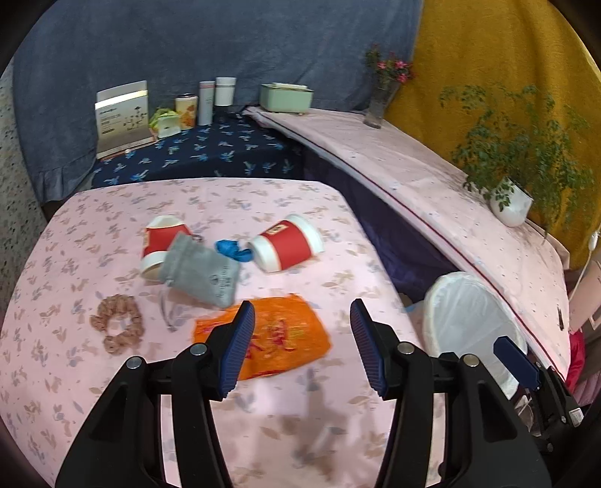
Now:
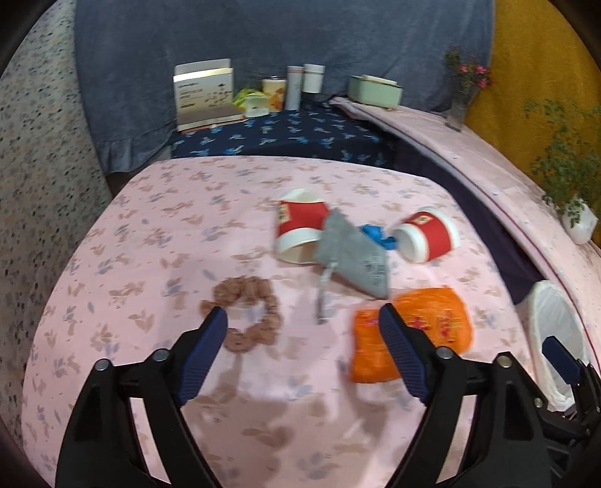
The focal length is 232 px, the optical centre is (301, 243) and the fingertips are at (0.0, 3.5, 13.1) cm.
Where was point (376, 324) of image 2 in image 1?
[210, 332]
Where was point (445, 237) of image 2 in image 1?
[303, 244]
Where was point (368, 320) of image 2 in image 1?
[204, 328]
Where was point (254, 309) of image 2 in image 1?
[125, 320]
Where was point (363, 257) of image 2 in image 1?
[211, 272]
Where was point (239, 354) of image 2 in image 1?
[113, 356]
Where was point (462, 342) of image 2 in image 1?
[309, 350]
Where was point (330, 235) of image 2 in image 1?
[170, 257]
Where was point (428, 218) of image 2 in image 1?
[283, 227]
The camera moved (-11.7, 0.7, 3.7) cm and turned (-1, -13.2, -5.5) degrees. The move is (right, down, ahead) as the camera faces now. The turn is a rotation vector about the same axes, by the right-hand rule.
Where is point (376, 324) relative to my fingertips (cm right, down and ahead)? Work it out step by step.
Match in image 1: (210, 332)
Lens distortion: too large to triangulate
Estimated depth ≈ 18.6 cm
Right of the camera ≈ 6.6 cm
Down from the camera ≈ 7.0 cm
Offset = (right, down, depth) - fingertips = (6.6, 7.0, 18.6) - (0.0, 3.5, 13.1) = (6.6, 3.5, 5.5) cm
Is that point where the fingertips would close? no
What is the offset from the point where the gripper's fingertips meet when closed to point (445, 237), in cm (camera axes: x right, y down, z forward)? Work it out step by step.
Match in image 1: (303, 244)
Lens distortion: too large to triangulate
Estimated depth ≈ 25.8 cm
Right of the camera ≈ 18.7 cm
Down from the camera ≈ -0.8 cm
Offset = (right, down, depth) - fingertips = (18.7, -0.8, 25.8) - (0.0, 3.5, 13.1) = (18.7, -4.3, 12.7) cm
Is that point where the fingertips would close? no
